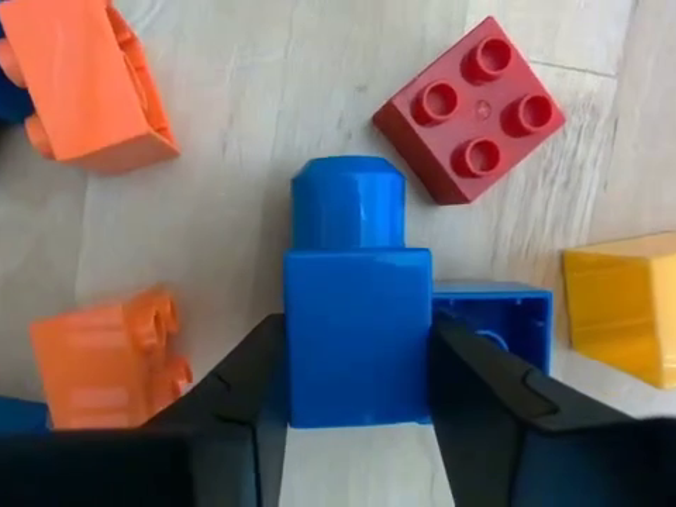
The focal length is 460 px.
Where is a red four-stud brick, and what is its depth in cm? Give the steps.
Location: (471, 110)
Endpoints: (427, 66), (512, 167)
Apparent size = √((512 - 427)² + (167 - 66)²) = 132 px
Actual size ≈ 3.1 cm
Distance from the camera = focal length · actual size / apparent size = 460 · 3.1 / 132 = 10.8 cm
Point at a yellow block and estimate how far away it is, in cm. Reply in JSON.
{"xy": [665, 309], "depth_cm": 10.0}
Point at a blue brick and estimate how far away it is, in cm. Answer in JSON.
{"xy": [358, 313], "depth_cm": 9.4}
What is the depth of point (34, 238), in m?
0.118
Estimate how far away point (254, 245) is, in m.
0.123
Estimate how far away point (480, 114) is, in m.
0.105
